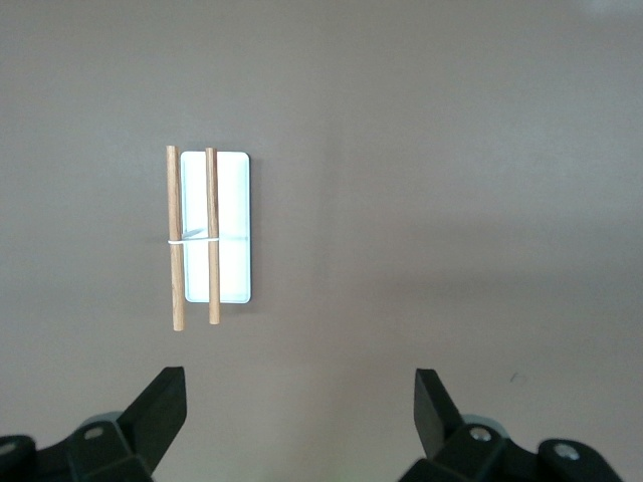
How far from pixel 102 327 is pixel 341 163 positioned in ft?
1.558

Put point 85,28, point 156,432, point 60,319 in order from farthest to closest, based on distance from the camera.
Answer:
point 60,319 → point 85,28 → point 156,432

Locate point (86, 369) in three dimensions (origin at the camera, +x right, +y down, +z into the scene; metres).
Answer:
(-0.400, 0.208, 0.650)

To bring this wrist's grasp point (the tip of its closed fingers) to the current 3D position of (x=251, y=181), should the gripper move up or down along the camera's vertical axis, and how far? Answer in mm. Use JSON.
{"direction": "up", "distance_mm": 162}

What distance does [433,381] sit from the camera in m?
0.138

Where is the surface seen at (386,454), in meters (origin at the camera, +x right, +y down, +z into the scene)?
(0.107, 0.362, 0.669)

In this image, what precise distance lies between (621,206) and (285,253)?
0.538 m

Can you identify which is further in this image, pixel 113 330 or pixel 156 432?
pixel 113 330

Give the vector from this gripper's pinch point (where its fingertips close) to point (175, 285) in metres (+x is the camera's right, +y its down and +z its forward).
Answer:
(-0.202, -0.005, 0.388)

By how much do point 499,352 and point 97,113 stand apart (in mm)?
748

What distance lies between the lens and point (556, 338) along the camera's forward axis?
25.23 inches

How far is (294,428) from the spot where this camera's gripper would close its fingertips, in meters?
0.559

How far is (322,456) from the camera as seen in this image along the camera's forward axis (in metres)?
0.669

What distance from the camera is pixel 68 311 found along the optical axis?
63.7 cm

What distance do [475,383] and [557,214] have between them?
0.306 m

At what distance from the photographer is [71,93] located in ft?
1.941

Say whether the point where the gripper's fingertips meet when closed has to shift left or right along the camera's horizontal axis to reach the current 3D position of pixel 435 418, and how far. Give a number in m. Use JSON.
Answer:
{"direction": "right", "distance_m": 0.045}

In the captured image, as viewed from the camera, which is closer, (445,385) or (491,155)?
(491,155)

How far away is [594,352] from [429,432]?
67.1 cm

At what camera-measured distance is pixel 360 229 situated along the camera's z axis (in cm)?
61.8

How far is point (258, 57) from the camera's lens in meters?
0.584

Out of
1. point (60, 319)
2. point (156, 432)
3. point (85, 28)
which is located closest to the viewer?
point (156, 432)

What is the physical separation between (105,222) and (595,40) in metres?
0.803

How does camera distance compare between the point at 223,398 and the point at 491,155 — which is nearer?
the point at 491,155

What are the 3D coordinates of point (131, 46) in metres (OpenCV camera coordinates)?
(-0.292, -0.300, 0.583)

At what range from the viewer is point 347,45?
582 mm

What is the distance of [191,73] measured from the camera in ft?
1.928
